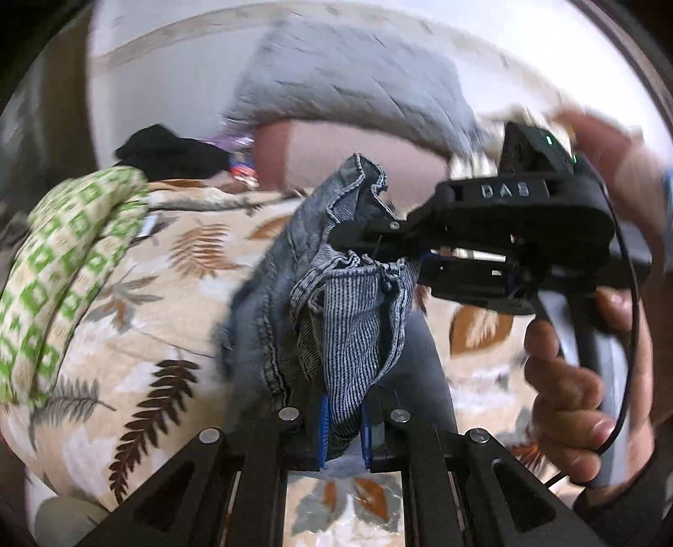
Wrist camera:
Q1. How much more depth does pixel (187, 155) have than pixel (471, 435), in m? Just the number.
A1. 0.428

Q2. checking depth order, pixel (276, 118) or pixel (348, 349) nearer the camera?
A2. pixel (348, 349)

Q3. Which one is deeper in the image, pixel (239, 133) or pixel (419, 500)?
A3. pixel (239, 133)

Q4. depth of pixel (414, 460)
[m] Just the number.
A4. 0.057

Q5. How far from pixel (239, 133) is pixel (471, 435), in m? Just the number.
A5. 0.732

